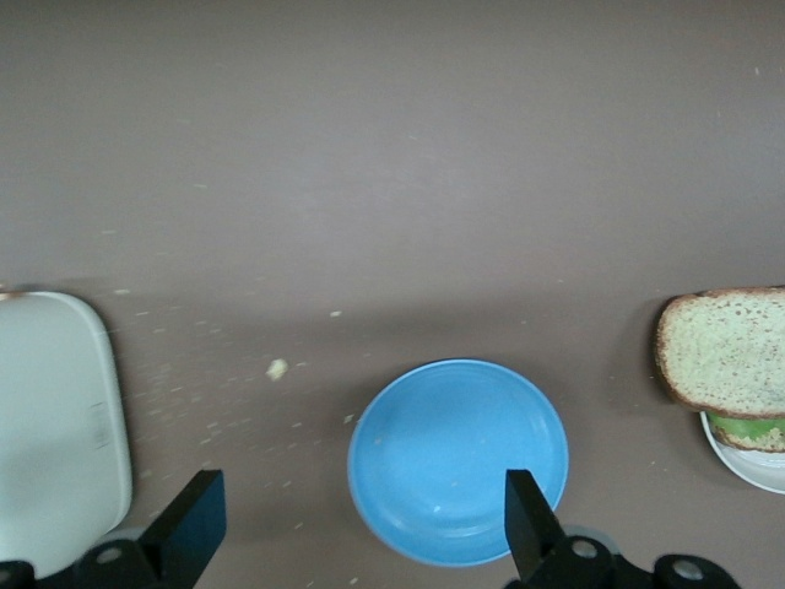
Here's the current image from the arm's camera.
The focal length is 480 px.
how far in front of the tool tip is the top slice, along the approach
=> Along the tool axis, the top slice sits beyond the tool tip by 24 cm.
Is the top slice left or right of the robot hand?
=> To center on the top slice, the arm must translate right.
